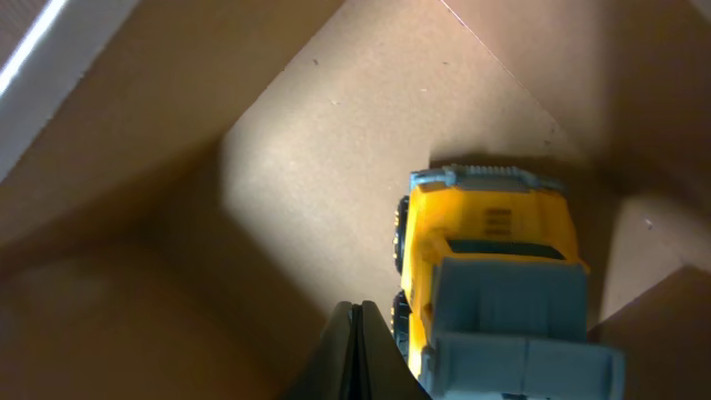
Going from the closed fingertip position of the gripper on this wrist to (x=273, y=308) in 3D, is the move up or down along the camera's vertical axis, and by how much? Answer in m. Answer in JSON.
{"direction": "down", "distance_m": 0.020}

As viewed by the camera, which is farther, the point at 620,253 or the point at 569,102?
the point at 620,253

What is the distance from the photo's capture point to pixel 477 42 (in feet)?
0.489

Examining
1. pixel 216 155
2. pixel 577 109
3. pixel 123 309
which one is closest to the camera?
pixel 577 109

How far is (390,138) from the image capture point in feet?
0.526

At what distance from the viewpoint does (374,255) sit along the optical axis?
170 mm

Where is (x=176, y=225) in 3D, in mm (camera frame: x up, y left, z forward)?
(-13, 89, 181)

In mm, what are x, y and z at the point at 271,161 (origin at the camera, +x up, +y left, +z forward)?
(17, 38, 169)

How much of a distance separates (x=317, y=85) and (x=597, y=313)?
0.162m

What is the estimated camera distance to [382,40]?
15.4 centimetres

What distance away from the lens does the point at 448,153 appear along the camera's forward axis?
6.23 inches

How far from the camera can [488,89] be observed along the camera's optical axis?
15.2 centimetres

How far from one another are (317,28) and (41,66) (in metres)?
0.108

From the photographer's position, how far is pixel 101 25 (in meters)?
0.065

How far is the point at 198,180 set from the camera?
17.5 cm

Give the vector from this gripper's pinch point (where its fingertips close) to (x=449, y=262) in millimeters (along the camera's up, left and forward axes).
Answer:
(18, -26, 2)

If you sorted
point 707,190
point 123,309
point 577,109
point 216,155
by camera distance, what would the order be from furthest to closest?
point 216,155, point 123,309, point 577,109, point 707,190

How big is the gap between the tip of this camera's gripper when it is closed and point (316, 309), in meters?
0.088

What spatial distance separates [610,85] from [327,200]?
4.46 inches

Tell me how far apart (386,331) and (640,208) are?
0.134 metres

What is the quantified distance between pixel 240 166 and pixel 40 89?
104 mm

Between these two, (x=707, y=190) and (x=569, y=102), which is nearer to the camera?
(x=707, y=190)

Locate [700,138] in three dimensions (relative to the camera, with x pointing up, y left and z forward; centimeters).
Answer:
(1.4, -8.3, 8.5)

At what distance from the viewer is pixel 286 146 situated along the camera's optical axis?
0.167 metres

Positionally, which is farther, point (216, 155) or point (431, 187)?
point (216, 155)

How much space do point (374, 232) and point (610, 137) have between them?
0.097 meters

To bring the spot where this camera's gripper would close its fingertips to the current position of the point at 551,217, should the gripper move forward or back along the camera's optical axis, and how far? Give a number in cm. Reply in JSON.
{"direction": "forward", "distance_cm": 2.4}
